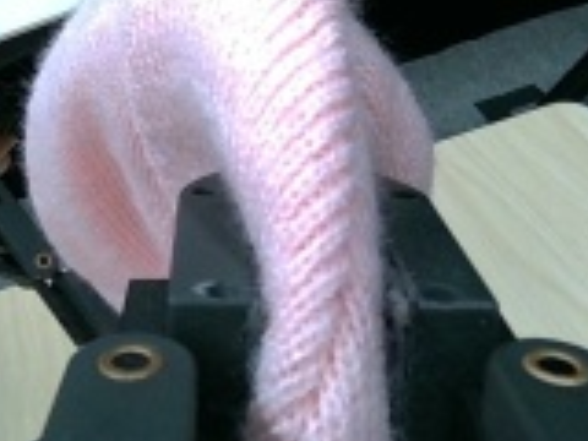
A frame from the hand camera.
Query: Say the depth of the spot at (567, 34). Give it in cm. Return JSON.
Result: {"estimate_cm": 161.0}
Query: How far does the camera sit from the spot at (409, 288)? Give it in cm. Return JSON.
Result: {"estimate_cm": 8.5}
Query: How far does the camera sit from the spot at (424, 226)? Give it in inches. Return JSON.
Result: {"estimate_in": 3.9}
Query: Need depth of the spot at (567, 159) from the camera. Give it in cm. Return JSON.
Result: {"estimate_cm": 57.1}
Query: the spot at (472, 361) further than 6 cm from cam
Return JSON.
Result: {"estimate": true}
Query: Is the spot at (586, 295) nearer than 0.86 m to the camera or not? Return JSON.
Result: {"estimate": true}
